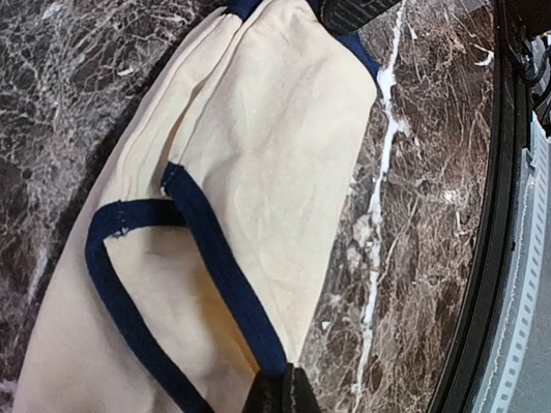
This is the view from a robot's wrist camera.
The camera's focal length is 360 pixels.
the spot at (422,306) depth from viewpoint = 6.8 inches
distance between the underwear at (260,152) and the spot at (411,340) = 5.1 inches
the underwear at (260,152) camera distance = 4.3 inches
